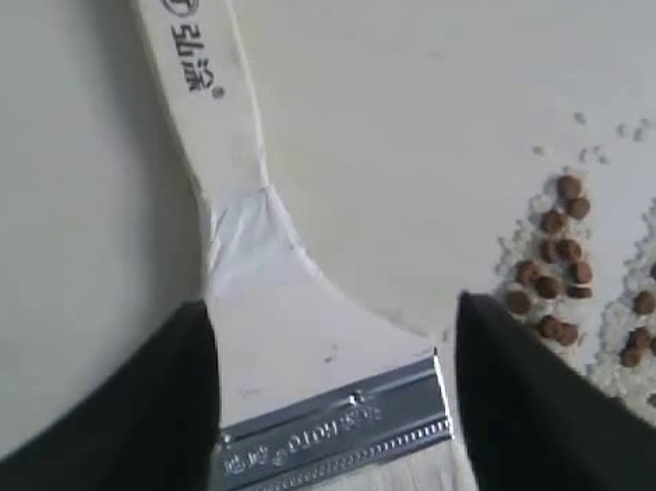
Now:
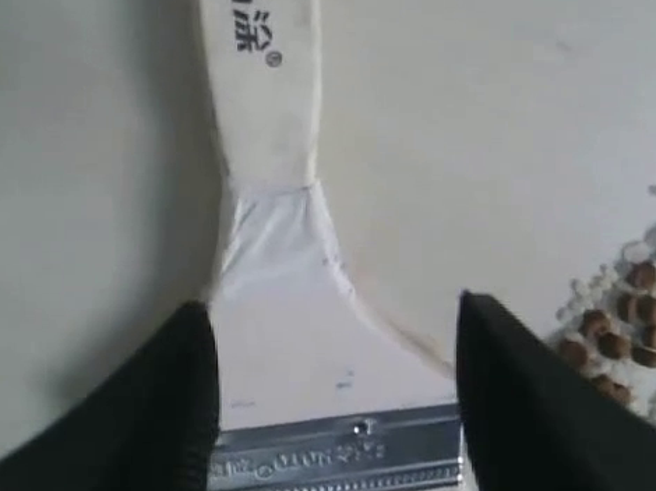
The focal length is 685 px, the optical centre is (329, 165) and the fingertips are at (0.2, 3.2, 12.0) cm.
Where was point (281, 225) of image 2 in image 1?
[250, 222]
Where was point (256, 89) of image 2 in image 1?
[209, 118]
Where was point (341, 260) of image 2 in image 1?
[304, 245]
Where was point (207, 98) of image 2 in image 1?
[173, 133]
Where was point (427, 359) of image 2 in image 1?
[397, 323]
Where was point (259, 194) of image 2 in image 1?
[227, 200]
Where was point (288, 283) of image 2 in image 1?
[266, 272]
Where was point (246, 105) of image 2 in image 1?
[204, 131]
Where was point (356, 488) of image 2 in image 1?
[364, 458]
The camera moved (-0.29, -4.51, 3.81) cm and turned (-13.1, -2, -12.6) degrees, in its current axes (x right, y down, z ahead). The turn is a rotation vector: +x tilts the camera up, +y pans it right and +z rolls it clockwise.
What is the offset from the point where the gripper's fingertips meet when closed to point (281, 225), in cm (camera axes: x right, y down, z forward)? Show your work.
Match in image 1: (250, 222)
Lens distortion: small
Corrected for the turn = (250, 222) rotated by (13.1, 2, 12.6) degrees = (280, 50)
Parallax in y = 50 - 225 = -175 px
Pixels from centre = 50 - 165 = -115 px
Depth = (focal length × move down - pixels from centre × move ahead) / parallax = (685 × (-4.51) - (-115) × 3.81) / (-175) = (-3089.35 - (-438.15)) / (-175) = -2651.2 / (-175) = 15.1 cm
Right of the camera = (x - centre x) × depth / focal length = (281 - 329) × 15.1 / 685 = -1.1 cm
Down from the camera = (y - centre y) × depth / focal length = (225 - 165) × 15.1 / 685 = 1.3 cm
From the fingertips = (right, down, depth) - fingertips = (-1.1, 1.3, 15.1) - (0.2, 3.2, 12.0) = (-1.3, -1.9, 3.1) cm
Between the fingers? no
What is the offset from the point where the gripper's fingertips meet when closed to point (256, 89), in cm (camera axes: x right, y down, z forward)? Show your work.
Match in image 1: (209, 118)
Lens distortion: small
Corrected for the turn = (209, 118) rotated by (13.1, 2, 12.6) degrees = (260, -67)
Parallax in y = -67 - 89 = -156 px
Pixels from centre = -67 - 165 = -232 px
Depth = (focal length × move down - pixels from centre × move ahead) / parallax = (685 × (-4.51) - (-232) × 3.81) / (-156) = (-3089.35 - (-883.92)) / (-156) = -2205.43 / (-156) = 14.1 cm
Right of the camera = (x - centre x) × depth / focal length = (256 - 329) × 14.1 / 685 = -1.5 cm
Down from the camera = (y - centre y) × depth / focal length = (89 - 165) × 14.1 / 685 = -1.6 cm
From the fingertips = (right, down, depth) - fingertips = (-1.5, -1.6, 14.1) - (0.2, 3.2, 12.0) = (-1.7, -4.8, 2.1) cm
Between the fingers? no
